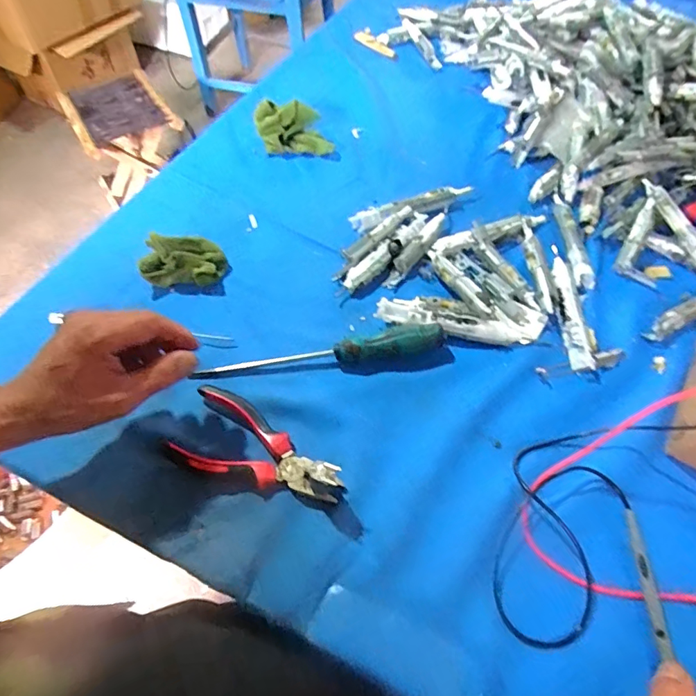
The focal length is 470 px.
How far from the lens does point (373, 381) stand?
1.522ft

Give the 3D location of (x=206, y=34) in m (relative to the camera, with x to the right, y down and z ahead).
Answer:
(-0.595, -1.316, 1.977)

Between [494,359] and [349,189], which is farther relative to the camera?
[349,189]

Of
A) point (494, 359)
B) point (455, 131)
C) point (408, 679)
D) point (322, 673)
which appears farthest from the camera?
point (455, 131)

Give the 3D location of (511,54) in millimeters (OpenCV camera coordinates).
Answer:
(230, -413, 663)

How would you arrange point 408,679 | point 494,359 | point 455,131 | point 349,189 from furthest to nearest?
point 455,131 → point 349,189 → point 494,359 → point 408,679

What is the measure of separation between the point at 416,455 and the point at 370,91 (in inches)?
24.64

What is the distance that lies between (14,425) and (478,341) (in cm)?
40.0

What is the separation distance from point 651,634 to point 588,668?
55mm

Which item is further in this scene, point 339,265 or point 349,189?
point 349,189

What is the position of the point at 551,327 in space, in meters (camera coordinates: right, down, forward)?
(0.212, -0.021, 0.492)

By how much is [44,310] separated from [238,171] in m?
0.31

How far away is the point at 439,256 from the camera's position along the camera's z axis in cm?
53.7

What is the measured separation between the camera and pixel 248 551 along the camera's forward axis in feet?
1.23

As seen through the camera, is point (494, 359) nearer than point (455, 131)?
Yes

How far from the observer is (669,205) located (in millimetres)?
552

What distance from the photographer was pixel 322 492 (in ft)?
1.31

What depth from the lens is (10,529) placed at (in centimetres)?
98.4

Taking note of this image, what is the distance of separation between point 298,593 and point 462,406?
8.50 inches

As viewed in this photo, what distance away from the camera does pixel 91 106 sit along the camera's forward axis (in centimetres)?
140.3

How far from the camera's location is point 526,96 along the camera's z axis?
0.66 meters

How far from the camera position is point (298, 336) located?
0.51 meters

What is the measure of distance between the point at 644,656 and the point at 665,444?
6.94 inches
